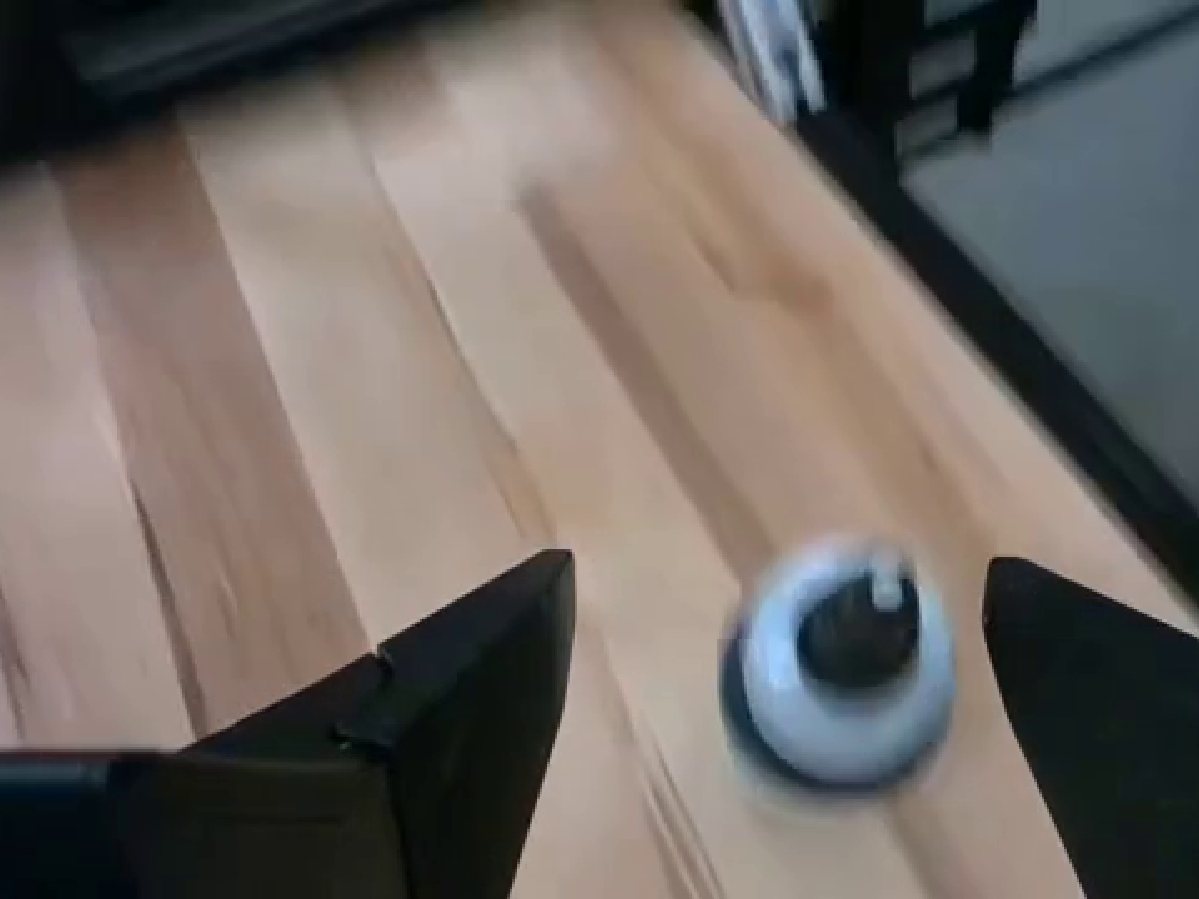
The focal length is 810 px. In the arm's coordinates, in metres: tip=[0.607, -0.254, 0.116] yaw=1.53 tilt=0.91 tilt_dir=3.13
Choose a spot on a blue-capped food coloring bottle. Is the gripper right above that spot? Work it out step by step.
Blue-capped food coloring bottle: at (840, 663)
Spot straight below the gripper: (798, 597)
Offset right in the picture ≈ 0.004 m
Offset up in the picture ≈ -0.011 m
Picture right, in the arm's axes = (cos(yaw), sin(yaw)) = (cos(1.53), sin(1.53)) = (0.041, 0.999)
Picture up, in the arm's axes = (-sin(yaw), cos(yaw)) = (-0.999, 0.041)
Move = offset right * picture right + offset up * picture up = 0.004 * (0.041, 0.999) + (-0.011) * (-0.999, 0.041) = (0.011, 0.004) m
Target = tip + move = (0.607, -0.254) + (0.011, 0.004) = (0.618, -0.250) m
Distance to move = sqrt(0.011^2 + 0.004^2) = 0.012 m
Lined up (within 0.02 m)? 0.012 < 0.02, so yes
